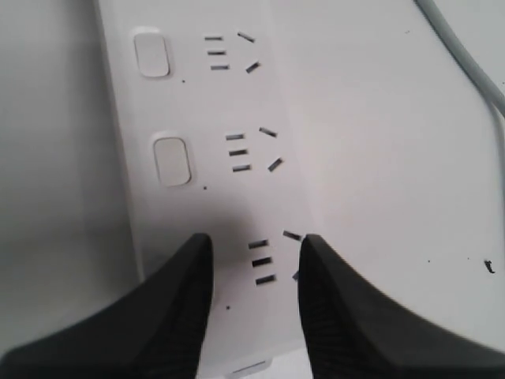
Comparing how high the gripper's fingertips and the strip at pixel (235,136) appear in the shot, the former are lower.
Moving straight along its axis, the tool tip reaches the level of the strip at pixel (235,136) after 2 inches.
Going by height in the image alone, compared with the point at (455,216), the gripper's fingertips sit lower.
